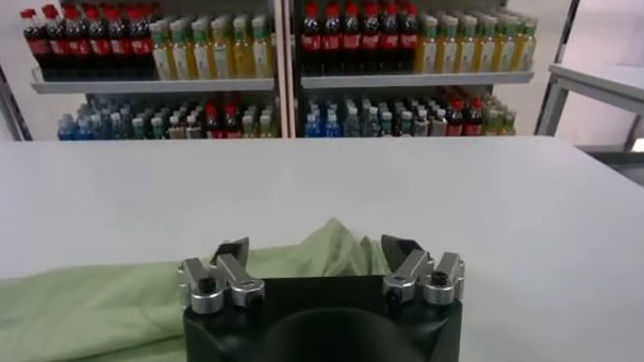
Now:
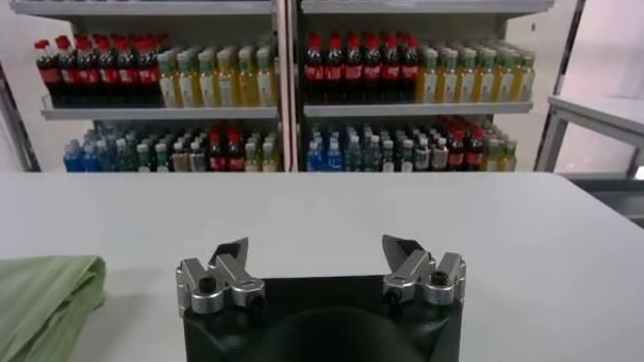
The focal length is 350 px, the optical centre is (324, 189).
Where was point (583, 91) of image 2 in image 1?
[585, 59]
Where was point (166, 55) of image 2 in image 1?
[159, 25]
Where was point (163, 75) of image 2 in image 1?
[156, 45]
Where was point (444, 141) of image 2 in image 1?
[443, 112]
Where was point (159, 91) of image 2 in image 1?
[152, 62]
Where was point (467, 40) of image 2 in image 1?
[468, 8]
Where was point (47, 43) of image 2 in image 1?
[33, 12]
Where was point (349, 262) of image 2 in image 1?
[351, 218]
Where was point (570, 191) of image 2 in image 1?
[570, 152]
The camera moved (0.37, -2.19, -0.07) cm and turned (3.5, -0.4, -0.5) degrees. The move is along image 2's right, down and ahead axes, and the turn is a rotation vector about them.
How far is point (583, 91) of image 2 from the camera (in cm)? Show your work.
Match in image 1: (585, 59)
Lens distortion: small
With the camera's turn undone = (585, 59) rotated by (-3.5, 0.4, 0.5) degrees = (584, 84)
Parallax in y = 84 - 91 = -7 px, too small to triangulate
Depth by eye ≈ 193.8 cm
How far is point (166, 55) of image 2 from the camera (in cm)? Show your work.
Match in image 1: (159, 25)
Lens distortion: small
With the camera's turn undone = (159, 25) rotated by (-3.5, 0.4, 0.5) degrees = (168, 49)
Parallax in y = 49 - 55 = -6 px, too small to triangulate
Depth by eye ≈ 124.9 cm
